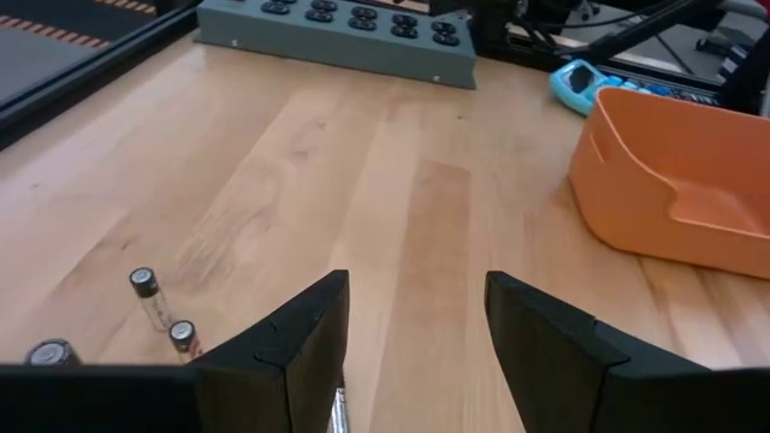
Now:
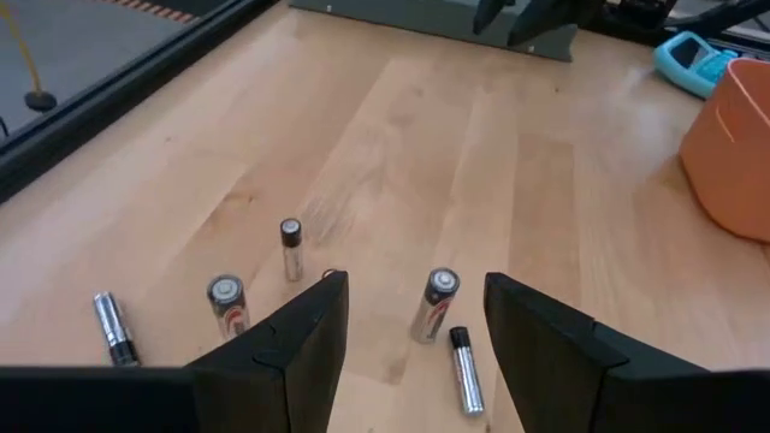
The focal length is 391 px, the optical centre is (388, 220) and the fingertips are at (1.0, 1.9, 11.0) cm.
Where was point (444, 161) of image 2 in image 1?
[339, 194]
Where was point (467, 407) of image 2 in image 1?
out of view
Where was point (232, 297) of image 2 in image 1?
[57, 363]
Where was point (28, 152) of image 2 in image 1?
out of view
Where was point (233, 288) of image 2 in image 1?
[58, 352]
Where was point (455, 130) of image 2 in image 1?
[354, 162]
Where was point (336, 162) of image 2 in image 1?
[224, 202]
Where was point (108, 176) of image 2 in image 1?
out of view
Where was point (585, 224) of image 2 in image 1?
[476, 249]
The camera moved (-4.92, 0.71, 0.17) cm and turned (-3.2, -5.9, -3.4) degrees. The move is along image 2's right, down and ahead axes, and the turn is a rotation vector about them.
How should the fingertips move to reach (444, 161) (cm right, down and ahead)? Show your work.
In image 1: (339, 194)
Lens distortion: small
With the camera's turn undone = (339, 194) rotated by (3.2, 5.9, 3.4) degrees = (382, 171)
Shift in x = 382 - 444 = -62 px
Pixels from centre = 382 - 388 = -6 px
Depth = (focal length * move right - pixels from centre * move ahead) / shift = (391 * (-4.92) - (-6) * 0.17) / (-62) = (-1923.72 - (-1.02)) / (-62) = -1922.7 / (-62) = 31.0 cm
Right of the camera = (x - centre x) * depth / focal length = (444 - 388) * 31.0 / 391 = 4.4 cm
Down from the camera = (y - centre y) * depth / focal length = (161 - 220) * 31.0 / 391 = -4.7 cm
Offset = (right, down, depth) - fingertips = (4.4, -4.7, 31.0) - (1.0, 1.9, 11.0) = (3.4, -6.6, 20.0) cm
If I closed now, would that point be between the fingertips? no
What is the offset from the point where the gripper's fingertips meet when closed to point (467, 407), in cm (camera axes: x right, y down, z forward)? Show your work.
In image 1: out of view, so can't triangulate
Depth: about 18.2 cm
Right of the camera = (x - centre x) * depth / focal length = (467 - 388) * 18.2 / 391 = 3.7 cm
Down from the camera = (y - centre y) * depth / focal length = (407 - 220) * 18.2 / 391 = 8.7 cm
Offset = (right, down, depth) - fingertips = (3.7, 8.7, 18.2) - (1.0, 1.9, 11.0) = (2.7, 6.8, 7.2) cm
If I closed now, would that point be between the fingertips? no
